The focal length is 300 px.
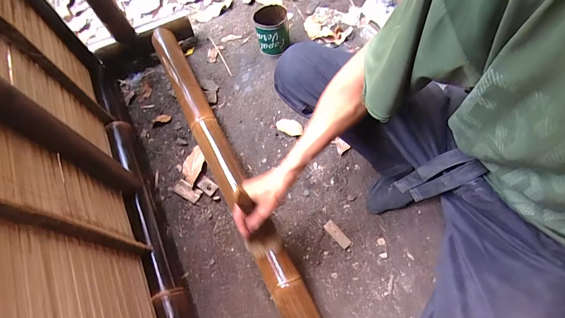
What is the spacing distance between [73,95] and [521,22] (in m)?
0.760

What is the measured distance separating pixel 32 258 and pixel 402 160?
23.76 inches

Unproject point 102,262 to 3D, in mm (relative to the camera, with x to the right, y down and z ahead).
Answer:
(-293, 169, 485)

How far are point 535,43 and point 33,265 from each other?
0.535m

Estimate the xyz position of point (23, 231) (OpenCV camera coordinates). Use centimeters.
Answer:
(-31.1, 8.7, 35.7)

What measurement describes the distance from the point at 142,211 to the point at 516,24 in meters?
0.711

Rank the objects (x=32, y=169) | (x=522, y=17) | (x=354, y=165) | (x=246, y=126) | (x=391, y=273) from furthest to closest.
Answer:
1. (x=246, y=126)
2. (x=354, y=165)
3. (x=391, y=273)
4. (x=32, y=169)
5. (x=522, y=17)

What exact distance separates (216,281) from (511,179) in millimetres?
568

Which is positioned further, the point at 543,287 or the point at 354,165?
the point at 354,165

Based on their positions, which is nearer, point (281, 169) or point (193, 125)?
point (281, 169)

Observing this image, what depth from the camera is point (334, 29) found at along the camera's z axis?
3.086 ft

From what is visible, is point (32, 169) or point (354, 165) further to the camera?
point (354, 165)

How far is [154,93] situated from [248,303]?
0.648 meters

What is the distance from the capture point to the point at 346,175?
0.747 meters

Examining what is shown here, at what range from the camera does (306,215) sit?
27.93 inches

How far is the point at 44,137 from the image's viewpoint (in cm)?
46.3

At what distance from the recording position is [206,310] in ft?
2.061

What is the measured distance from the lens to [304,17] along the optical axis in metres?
1.003

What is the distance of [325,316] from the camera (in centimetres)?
61.3

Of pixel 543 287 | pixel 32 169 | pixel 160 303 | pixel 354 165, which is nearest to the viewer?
pixel 543 287

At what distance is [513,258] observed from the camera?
1.227 feet

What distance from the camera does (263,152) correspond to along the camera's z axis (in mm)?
790

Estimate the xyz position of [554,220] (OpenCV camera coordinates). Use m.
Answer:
(0.279, 0.063, 0.305)
